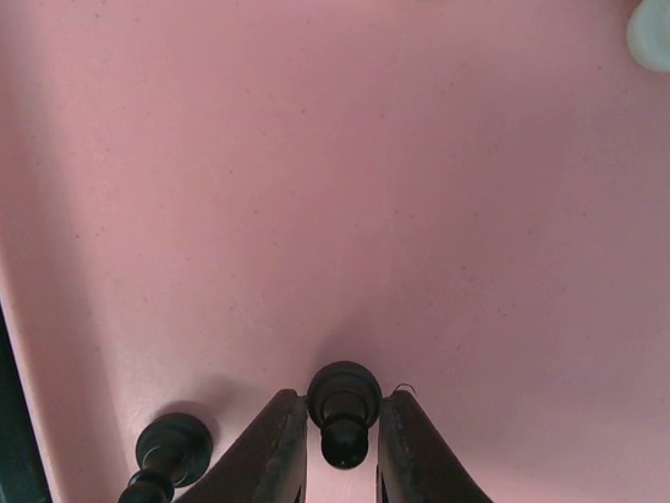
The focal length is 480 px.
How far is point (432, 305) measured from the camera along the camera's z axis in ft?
0.328

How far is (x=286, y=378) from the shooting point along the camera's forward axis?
103 millimetres

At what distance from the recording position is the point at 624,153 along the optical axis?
94 millimetres

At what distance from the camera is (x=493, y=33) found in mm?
91

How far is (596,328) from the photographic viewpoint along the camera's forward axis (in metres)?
0.100

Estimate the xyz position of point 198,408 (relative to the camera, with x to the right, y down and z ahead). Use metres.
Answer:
(-0.029, 0.034, 0.104)

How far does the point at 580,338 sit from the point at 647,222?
0.028 m

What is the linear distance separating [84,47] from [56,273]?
4.6 cm

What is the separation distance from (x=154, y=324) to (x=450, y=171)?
69 millimetres

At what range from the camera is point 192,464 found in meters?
0.099

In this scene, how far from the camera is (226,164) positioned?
0.316 feet

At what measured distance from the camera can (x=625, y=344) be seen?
100 mm

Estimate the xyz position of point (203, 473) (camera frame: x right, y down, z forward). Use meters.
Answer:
(-0.028, 0.047, 0.103)

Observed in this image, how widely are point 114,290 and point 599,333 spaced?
0.103 meters

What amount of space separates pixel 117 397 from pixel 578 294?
0.330 feet

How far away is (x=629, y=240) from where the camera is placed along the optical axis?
97 mm

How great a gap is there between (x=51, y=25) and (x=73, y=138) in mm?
22

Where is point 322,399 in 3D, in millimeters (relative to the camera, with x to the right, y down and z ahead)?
(-3, 30, 96)
